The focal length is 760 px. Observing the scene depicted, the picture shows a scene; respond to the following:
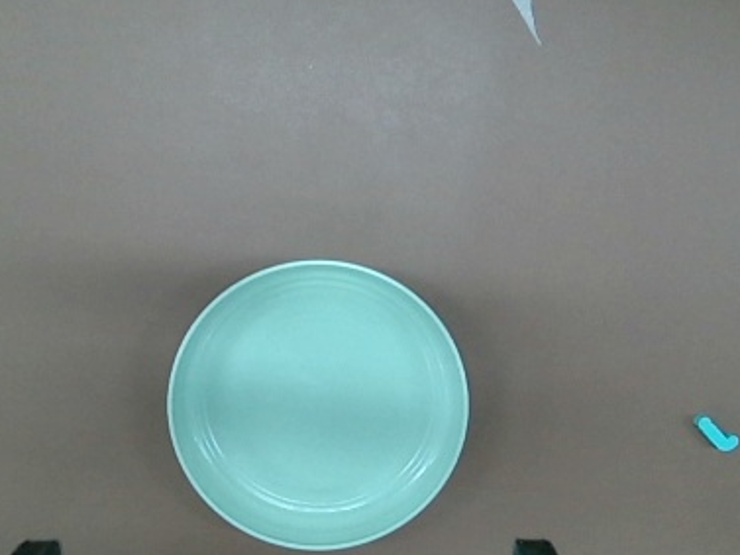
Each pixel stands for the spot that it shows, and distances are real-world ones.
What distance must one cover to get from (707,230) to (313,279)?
26.9 cm

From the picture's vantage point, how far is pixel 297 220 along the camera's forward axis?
1.670ft

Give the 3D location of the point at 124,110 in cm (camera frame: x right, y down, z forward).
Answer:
(-16.2, -11.0, 49.3)

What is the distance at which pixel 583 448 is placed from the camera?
1.776 feet

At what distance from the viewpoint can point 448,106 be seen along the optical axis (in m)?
0.503

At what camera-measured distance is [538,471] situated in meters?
0.542

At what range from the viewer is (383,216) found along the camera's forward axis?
0.511m

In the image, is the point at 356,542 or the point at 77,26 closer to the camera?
the point at 77,26

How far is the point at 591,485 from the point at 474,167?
0.240m

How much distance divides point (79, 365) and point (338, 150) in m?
0.231

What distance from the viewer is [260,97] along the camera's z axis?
0.496 m

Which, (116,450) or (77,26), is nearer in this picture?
(77,26)

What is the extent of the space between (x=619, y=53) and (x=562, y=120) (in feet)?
0.185

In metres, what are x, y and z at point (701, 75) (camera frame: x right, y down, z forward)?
(0.219, -0.134, 0.508)

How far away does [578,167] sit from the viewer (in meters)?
0.513

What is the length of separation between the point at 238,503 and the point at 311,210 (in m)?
0.205

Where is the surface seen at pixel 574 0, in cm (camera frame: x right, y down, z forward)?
(13.2, -18.0, 49.7)

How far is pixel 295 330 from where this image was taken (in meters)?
0.515

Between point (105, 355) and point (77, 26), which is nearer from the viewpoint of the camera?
point (77, 26)

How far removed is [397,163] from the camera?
507 millimetres

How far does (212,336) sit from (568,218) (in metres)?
0.251
